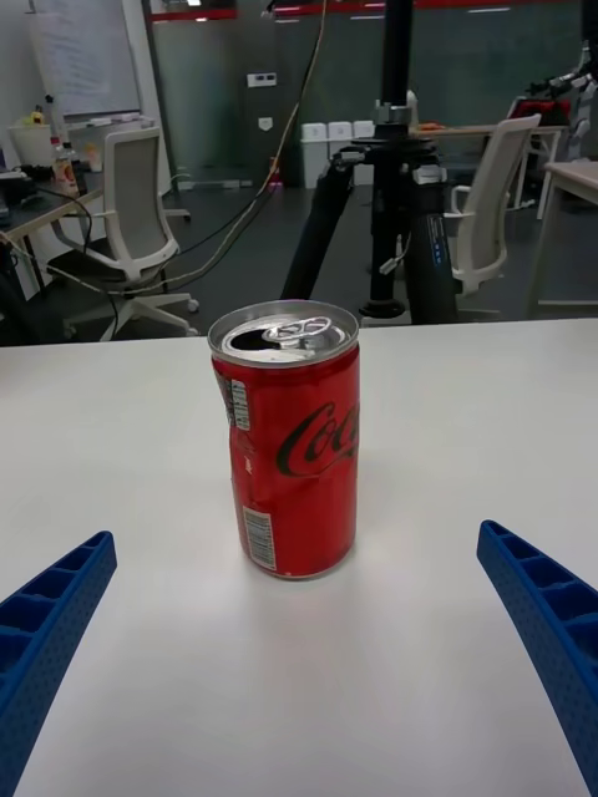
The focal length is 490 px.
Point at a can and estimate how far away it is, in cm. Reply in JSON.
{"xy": [292, 391], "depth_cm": 15.3}
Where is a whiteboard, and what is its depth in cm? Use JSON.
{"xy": [84, 56], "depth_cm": 315.0}
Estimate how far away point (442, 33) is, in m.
5.389
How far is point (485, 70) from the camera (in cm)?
547.0
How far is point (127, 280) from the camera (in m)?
2.155
